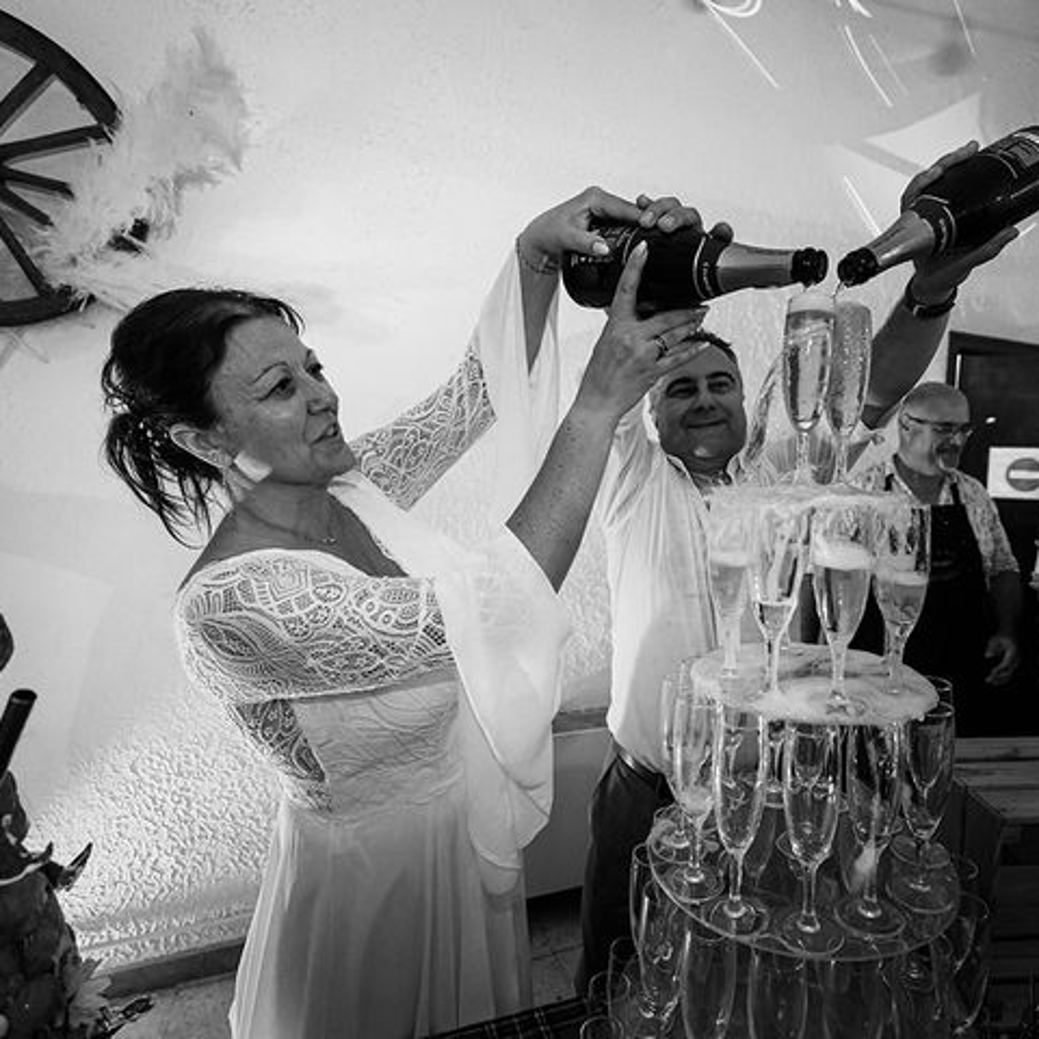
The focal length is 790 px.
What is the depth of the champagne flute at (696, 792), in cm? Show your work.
Edge pixels: (689, 680), (693, 905)
Physical size ≈ 28.2 cm
Apparent size = √((693 − 689)² + (905 − 680)²) = 225 px
Distance = focal length × physical size / apparent size = 790 × 28.2 / 225 = 99.0 cm
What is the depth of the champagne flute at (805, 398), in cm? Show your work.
Edge pixels: (813, 290), (796, 482)
Physical size ≈ 22.1 cm
Apparent size = √((813 − 796)² + (482 − 290)²) = 193 px
Distance = focal length × physical size / apparent size = 790 × 22.1 / 193 = 90.5 cm
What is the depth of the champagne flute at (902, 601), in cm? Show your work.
Edge pixels: (902, 499), (892, 683)
Physical size ≈ 24.9 cm
Apparent size = √((902 − 892)² + (683 − 499)²) = 184 px
Distance = focal length × physical size / apparent size = 790 × 24.9 / 184 = 106.9 cm
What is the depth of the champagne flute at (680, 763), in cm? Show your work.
Edge pixels: (693, 659), (678, 864)
Physical size ≈ 27.1 cm
Apparent size = √((693 − 678)² + (864 − 659)²) = 206 px
Distance = focal length × physical size / apparent size = 790 × 27.1 / 206 = 103.9 cm
